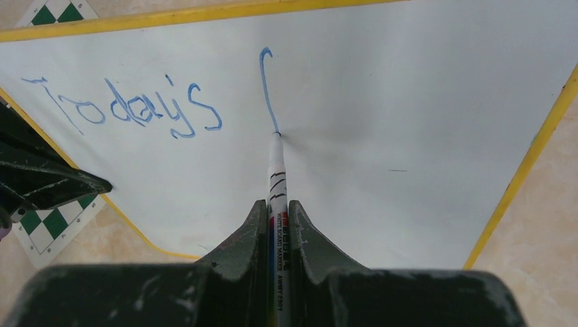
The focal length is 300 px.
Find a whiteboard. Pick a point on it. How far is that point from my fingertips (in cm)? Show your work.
Where the fingertips would meet: at (281, 206), depth ≈ 14.9 cm
Whiteboard: at (414, 84), depth ≈ 14.3 cm
Forward = object depth − fingertip depth = 14.3 − 14.9 = -0.6 cm
Right of the fingertips ≈ 6.5 cm
Down from the fingertips ≈ -6.0 cm
Total distance = √(forward² + right² + down²) = √((-0.6)² + 6.5² + (-6.0)²) = 8.9 cm
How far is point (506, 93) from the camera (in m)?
0.137
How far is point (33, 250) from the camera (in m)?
0.458
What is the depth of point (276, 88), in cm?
16.1
